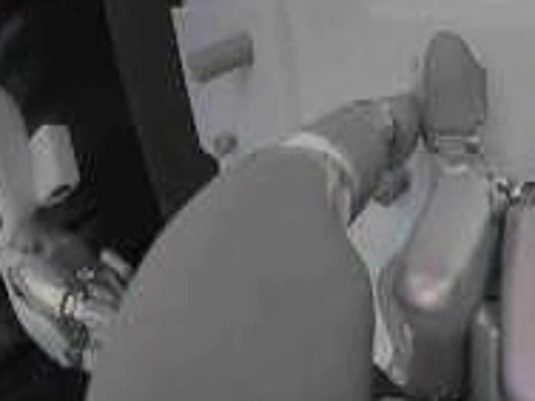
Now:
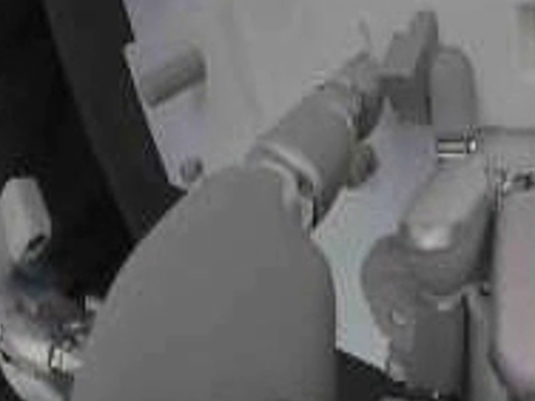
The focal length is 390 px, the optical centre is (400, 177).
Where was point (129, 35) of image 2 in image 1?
[178, 0]
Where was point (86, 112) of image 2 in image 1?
[122, 57]
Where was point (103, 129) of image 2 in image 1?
[137, 78]
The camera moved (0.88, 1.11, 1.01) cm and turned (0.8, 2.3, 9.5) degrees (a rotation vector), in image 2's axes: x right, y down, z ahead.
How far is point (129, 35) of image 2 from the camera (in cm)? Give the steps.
Match in image 1: (178, 0)
Lens distortion: too large to triangulate
Depth by eye ~ 27.7 cm
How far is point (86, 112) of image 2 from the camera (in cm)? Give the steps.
Match in image 1: (122, 57)
Lens distortion: too large to triangulate
Depth by eye ~ 44.1 cm
